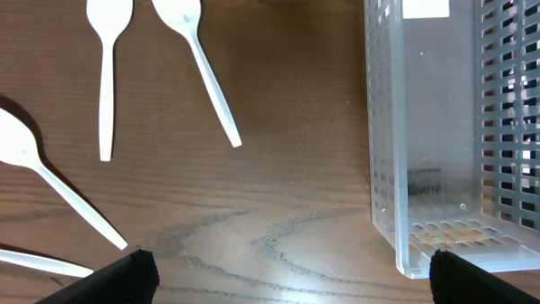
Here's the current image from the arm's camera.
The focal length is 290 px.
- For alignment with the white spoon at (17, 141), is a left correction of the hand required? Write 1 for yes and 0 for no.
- 1
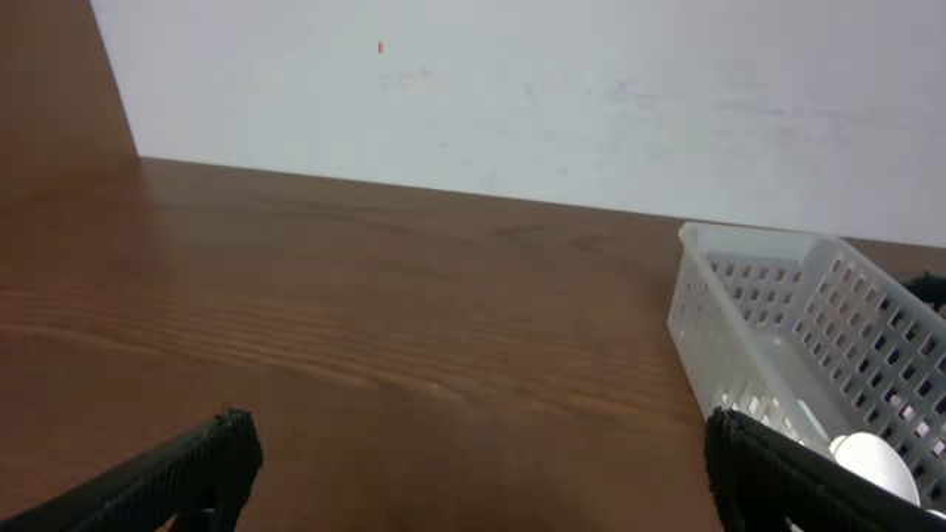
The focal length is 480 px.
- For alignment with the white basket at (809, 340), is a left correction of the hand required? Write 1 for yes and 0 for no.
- 0
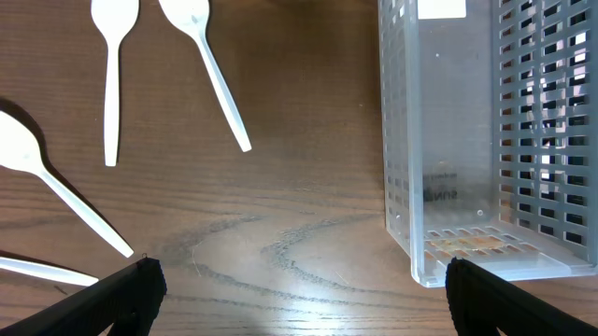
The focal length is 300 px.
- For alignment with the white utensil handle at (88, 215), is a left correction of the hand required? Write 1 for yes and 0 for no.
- 1
